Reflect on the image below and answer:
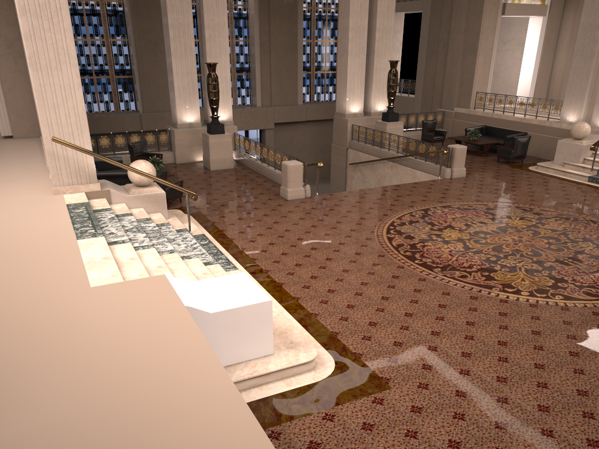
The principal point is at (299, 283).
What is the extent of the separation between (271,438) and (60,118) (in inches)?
252

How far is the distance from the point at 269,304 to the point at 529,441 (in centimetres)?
278

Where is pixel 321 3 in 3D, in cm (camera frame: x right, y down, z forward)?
(98, -1259, 2313)

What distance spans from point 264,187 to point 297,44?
1277cm

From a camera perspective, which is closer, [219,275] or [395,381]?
[395,381]

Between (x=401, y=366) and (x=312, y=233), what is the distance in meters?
4.51

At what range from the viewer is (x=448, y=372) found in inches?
222

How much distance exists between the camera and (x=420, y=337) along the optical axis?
20.7 ft

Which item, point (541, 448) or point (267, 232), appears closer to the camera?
point (541, 448)

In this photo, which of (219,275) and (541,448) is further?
(219,275)

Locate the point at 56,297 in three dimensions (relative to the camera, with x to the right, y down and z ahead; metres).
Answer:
(-2.41, 0.14, 5.11)

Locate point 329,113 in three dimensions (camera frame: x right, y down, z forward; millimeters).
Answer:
(1425, -8040, 24372)

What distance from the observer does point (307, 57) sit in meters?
23.8

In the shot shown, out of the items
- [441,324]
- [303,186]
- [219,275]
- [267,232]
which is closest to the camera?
[441,324]

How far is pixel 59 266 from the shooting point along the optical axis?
582 centimetres

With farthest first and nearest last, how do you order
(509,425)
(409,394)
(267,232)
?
(267,232) → (409,394) → (509,425)

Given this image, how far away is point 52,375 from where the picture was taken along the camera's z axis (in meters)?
3.91

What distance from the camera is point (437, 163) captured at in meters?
15.5

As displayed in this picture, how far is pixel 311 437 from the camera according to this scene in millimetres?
4705

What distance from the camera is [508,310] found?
6.96 metres

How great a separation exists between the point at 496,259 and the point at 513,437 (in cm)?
450

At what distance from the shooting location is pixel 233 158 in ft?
52.4

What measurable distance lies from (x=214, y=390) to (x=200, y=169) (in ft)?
38.8
